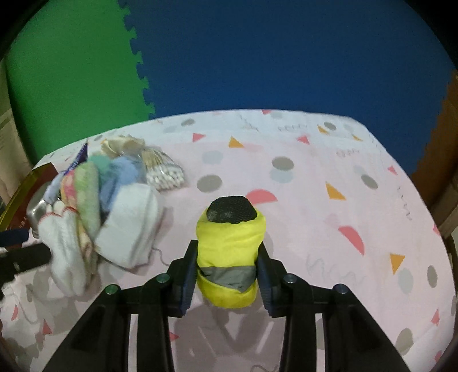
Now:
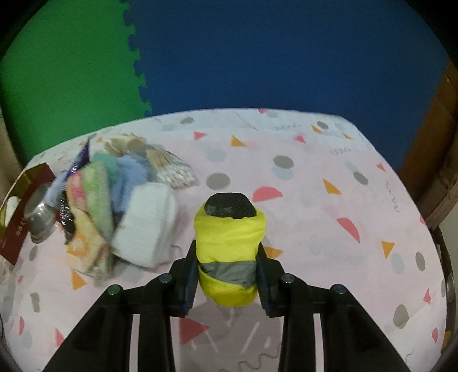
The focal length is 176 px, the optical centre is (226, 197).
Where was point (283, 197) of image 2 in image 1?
[279, 201]
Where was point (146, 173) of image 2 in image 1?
[138, 174]
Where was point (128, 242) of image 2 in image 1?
[110, 241]
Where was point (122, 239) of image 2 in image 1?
[104, 238]
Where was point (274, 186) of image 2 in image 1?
[269, 189]
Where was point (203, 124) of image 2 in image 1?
[203, 126]
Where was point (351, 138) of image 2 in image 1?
[361, 139]
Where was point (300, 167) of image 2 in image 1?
[302, 170]
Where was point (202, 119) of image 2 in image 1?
[203, 121]
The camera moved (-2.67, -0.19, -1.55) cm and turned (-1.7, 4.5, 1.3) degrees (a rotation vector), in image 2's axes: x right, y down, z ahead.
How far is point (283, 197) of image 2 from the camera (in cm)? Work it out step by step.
In image 1: (279, 201)
Lens distortion: small
With the camera's turn undone = (279, 201) rotated by (1.7, -4.5, -1.3) degrees = (264, 195)
Disparity in x = 264 - 283 = -19 px
Pixels from centre = 264 - 226 = 38 px
Depth = (focal length * move right - pixels from centre * move ahead) / disparity = (176 * (-2.67) - 38 * (-1.55)) / (-19) = (-469.92 - (-58.9)) / (-19) = -411.02 / (-19) = 21.6 cm
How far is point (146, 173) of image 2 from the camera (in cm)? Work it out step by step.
In image 1: (138, 174)
Lens distortion: too large to triangulate
Estimated depth: about 21.5 cm
